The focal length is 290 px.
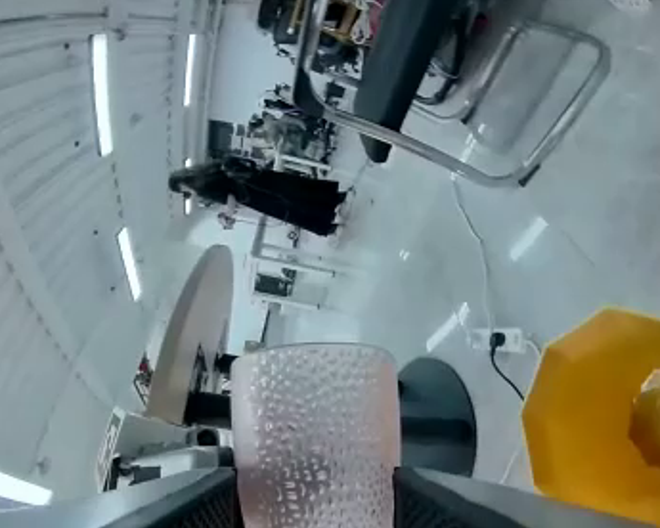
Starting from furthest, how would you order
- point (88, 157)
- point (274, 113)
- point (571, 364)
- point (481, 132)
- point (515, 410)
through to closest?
point (274, 113), point (88, 157), point (481, 132), point (515, 410), point (571, 364)

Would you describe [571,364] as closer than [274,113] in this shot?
Yes

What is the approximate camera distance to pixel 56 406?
234.4 centimetres

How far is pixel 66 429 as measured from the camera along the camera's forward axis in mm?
2462

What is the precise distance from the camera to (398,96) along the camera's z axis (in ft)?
2.031

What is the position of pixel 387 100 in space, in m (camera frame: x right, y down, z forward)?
(0.130, -0.374, 0.634)

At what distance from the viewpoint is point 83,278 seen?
118.98 inches

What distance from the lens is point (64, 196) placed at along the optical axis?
248.8 cm

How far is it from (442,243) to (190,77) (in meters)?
5.325

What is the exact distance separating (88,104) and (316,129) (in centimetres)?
294.2

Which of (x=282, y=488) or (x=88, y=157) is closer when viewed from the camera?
(x=282, y=488)

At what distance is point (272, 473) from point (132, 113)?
5067 mm

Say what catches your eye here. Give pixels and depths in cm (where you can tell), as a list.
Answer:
- cup (316, 477): 7.6 cm
- bin (620, 419)

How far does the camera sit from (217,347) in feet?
2.707

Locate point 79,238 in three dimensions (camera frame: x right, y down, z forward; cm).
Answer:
(-302.9, -46.1, 287.9)

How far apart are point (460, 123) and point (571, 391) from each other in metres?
1.156

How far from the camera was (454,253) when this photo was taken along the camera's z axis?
101.4 centimetres

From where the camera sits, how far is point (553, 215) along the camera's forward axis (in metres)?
0.627
